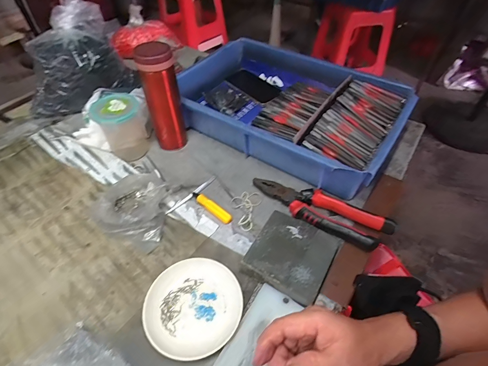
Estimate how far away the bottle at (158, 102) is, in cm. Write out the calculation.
Edges: (149, 41), (180, 148)
Real size ≈ 20.3 cm
Apparent size = sqrt((180 - 149)^2 + (148 - 41)^2) = 111 px
Focal length ≈ 300 px
Depth = focal length * real size / apparent size = 300 * 20.3 / 111 = 54.9 cm
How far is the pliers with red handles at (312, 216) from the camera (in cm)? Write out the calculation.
Edges: (254, 177), (391, 234)
Real size ≈ 23.2 cm
Apparent size = sqrt((391 - 254)^2 + (234 - 177)^2) = 148 px
Depth = focal length * real size / apparent size = 300 * 23.2 / 148 = 47.0 cm
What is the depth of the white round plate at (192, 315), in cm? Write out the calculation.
Edges: (193, 257), (193, 361)
Real size ≈ 13.0 cm
Apparent size = 361 - 257 = 104 px
Depth = focal length * real size / apparent size = 300 * 13.0 / 104 = 37.5 cm
